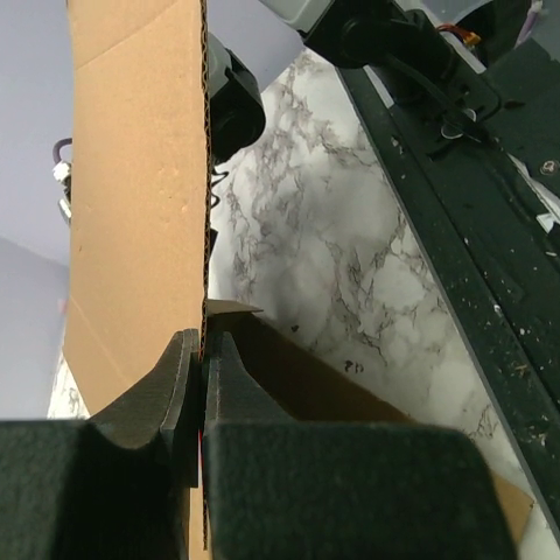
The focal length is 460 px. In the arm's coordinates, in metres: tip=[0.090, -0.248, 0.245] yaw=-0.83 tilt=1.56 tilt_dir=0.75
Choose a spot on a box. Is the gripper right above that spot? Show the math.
Box: at (141, 142)
Spot straight below the gripper: (499, 484)
Gap right in the picture: about -0.005 m
Gap up in the picture: about 0.086 m
Picture right, in the arm's axes = (cos(yaw), sin(yaw)) = (cos(-0.83), sin(-0.83)) = (0.675, -0.738)
Picture up, in the arm's axes = (-sin(yaw), cos(yaw)) = (0.738, 0.675)
Move = gap right * picture right + gap up * picture up = -0.005 * (0.675, -0.738) + 0.086 * (0.738, 0.675) = (0.060, 0.062) m
Target = tip + move = (0.090, -0.248) + (0.060, 0.062) = (0.150, -0.186) m
Distance to move = sqrt(0.060^2 + 0.062^2) = 0.086 m
Lined up (within 0.02 m)? 0.086 >= 0.02, so no
